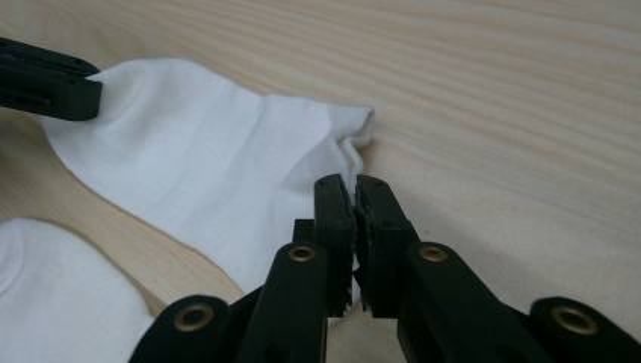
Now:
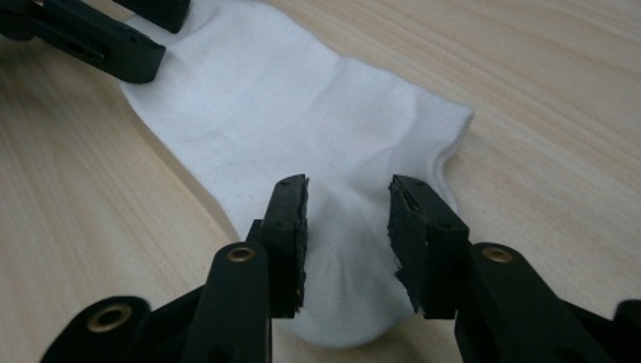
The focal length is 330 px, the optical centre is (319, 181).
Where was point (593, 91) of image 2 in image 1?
hidden
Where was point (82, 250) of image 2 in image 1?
out of view
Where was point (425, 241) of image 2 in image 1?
on the gripper
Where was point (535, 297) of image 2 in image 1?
on the gripper
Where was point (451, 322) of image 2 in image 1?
on the gripper
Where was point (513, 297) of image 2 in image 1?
on the gripper
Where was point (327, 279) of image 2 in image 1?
out of view
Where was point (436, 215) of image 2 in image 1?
on the gripper
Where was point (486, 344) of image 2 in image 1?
on the gripper
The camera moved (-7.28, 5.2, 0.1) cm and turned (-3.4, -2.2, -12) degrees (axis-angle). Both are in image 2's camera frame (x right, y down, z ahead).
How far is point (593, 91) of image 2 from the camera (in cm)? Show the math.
In image 1: hidden, so can't triangulate
Depth by eye: about 12.6 cm
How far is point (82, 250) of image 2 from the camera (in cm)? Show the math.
In image 1: out of view, so can't triangulate
Depth by eye: about 13.1 cm
